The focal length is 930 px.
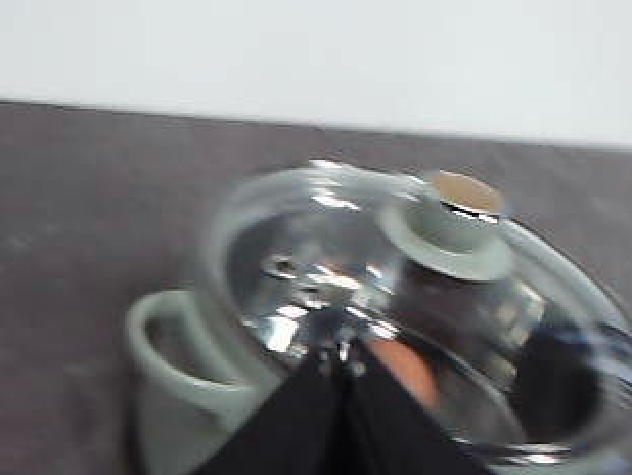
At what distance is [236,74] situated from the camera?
0.906 m

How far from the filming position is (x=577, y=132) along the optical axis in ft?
3.788

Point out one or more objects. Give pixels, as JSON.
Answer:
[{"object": "lid", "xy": [401, 371]}]

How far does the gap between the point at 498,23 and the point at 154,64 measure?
38.3 cm

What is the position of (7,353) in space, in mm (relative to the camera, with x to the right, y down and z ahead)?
(-178, 66, 549)

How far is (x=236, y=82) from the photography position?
911 mm

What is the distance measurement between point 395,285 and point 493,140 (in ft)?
2.063

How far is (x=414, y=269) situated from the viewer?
452 millimetres

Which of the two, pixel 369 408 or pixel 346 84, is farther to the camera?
pixel 346 84

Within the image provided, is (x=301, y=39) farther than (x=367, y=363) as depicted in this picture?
Yes

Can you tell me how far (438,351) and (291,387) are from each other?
425mm

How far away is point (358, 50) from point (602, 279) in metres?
0.333

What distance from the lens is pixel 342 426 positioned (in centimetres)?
11.4

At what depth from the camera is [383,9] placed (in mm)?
928

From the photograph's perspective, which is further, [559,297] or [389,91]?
[389,91]

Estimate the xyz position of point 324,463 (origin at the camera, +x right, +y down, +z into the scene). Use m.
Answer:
(0.001, 0.026, 0.110)

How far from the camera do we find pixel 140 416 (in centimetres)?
48.8

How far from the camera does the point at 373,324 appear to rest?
1.684ft
